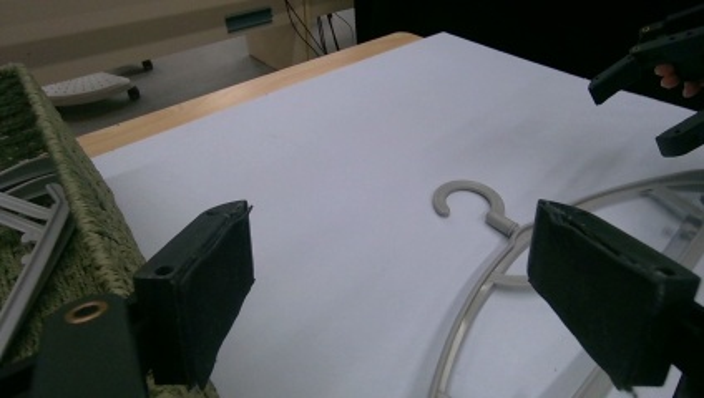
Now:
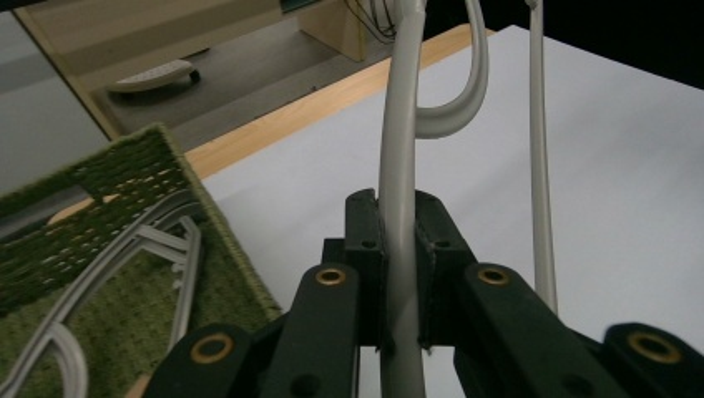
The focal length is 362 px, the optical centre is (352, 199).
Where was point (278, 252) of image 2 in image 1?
[169, 228]
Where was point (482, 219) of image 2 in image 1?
[403, 193]
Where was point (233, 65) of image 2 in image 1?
[177, 85]
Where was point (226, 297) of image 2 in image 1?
[92, 275]
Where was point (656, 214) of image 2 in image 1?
[575, 188]
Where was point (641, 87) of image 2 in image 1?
[558, 84]
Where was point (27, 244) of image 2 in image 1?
out of view
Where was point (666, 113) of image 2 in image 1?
[580, 105]
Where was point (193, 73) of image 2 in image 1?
[131, 90]
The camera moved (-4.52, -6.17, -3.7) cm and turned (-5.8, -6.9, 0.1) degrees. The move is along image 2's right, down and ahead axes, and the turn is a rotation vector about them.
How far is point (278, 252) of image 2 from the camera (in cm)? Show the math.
In image 1: (169, 228)
Lens distortion: small
Without the rotation = (169, 228) rotated by (5.8, 6.9, -0.1) degrees = (221, 191)
Shift in y = 191 - 252 = -61 px
Pixels from centre = 191 - 199 = -8 px
Depth = (focal length * move down - pixels from centre * move ahead) / shift = (362 * (-6.17) - (-8) * (-3.7)) / (-61) = (-2233.54 - 29.6) / (-61) = -2263.14 / (-61) = 37.1 cm
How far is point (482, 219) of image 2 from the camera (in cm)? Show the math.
In image 1: (403, 193)
Lens distortion: small
Without the rotation = (403, 193) rotated by (5.8, 6.9, -0.1) degrees = (449, 155)
Shift in y = 155 - 219 = -64 px
Pixels from centre = 155 - 199 = -44 px
Depth = (focal length * move down - pixels from centre * move ahead) / shift = (362 * (-6.17) - (-44) * (-3.7)) / (-64) = (-2233.54 - 162.8) / (-64) = -2396.34 / (-64) = 37.4 cm
